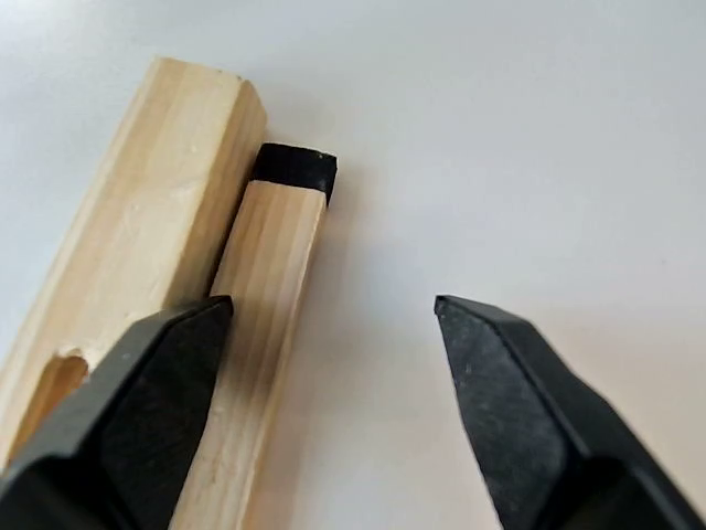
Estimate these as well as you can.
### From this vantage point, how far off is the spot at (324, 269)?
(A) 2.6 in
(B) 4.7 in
(B)

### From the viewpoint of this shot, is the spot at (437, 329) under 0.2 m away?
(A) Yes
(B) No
(A)

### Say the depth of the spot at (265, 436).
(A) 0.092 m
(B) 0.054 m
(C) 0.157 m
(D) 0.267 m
(A)

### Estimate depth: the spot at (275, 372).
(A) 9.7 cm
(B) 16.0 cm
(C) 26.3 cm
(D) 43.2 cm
(A)

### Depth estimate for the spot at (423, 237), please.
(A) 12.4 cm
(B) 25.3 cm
(A)

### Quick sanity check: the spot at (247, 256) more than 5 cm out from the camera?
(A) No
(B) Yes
(B)

